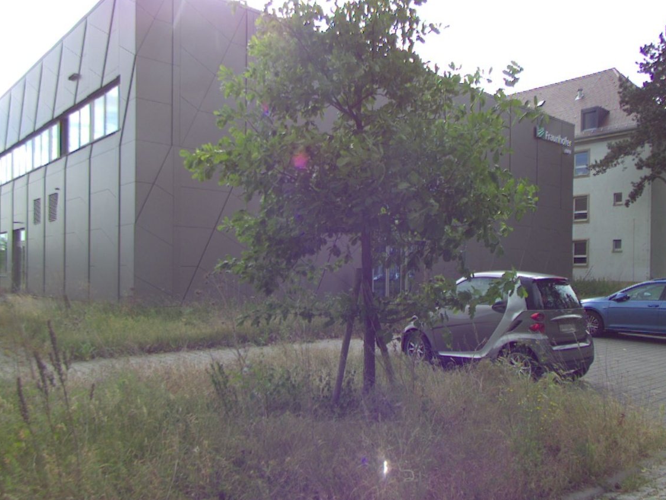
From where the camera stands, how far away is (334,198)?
17.9ft

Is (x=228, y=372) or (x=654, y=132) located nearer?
(x=228, y=372)

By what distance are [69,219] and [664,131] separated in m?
35.6

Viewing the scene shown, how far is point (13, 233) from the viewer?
28.5m

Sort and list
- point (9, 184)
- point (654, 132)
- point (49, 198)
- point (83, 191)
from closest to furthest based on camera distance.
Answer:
point (83, 191) < point (49, 198) < point (9, 184) < point (654, 132)

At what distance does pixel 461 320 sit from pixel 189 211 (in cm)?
1197

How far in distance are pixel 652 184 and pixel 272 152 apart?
45.6 meters

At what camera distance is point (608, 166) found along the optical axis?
42000mm

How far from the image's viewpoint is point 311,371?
25.1ft

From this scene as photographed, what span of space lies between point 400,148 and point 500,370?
3.09 meters

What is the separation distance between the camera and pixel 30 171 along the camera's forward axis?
2594 centimetres

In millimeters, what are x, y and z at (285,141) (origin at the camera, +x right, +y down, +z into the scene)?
(-416, -896, 5084)

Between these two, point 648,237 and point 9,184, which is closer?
point 9,184

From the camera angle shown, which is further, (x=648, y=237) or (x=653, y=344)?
(x=648, y=237)

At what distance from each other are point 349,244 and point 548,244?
29.3m

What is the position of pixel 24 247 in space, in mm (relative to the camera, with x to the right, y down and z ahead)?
(-14000, -96, 26196)

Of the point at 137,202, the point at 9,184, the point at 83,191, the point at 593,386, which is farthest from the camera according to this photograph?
the point at 9,184

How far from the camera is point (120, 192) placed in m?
18.2

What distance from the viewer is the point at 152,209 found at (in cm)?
1783

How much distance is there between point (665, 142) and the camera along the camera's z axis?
38587mm

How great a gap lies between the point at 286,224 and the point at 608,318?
37.0 feet

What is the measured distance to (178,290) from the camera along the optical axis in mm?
18289

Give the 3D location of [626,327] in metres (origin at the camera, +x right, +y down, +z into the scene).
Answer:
(6.88, 1.77, 14.03)
